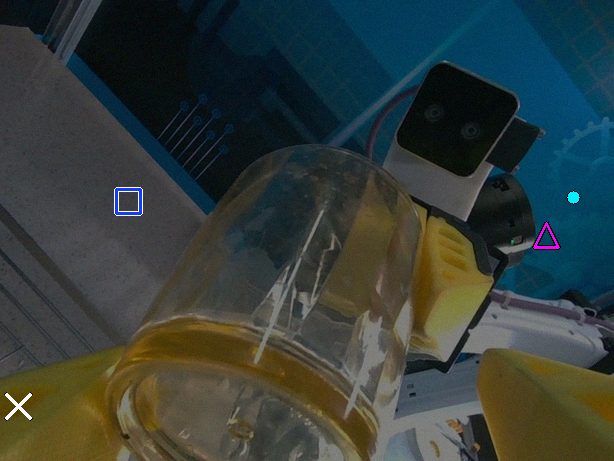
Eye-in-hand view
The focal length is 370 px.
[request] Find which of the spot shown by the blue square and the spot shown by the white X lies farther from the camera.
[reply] Farther: the spot shown by the blue square
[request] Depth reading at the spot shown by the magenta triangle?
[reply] Maybe 0.639 m.
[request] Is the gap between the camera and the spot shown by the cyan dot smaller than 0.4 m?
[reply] No
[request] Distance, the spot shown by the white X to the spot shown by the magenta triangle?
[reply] Approximately 0.737 m.
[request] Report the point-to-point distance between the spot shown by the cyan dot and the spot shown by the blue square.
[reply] roughly 0.720 m
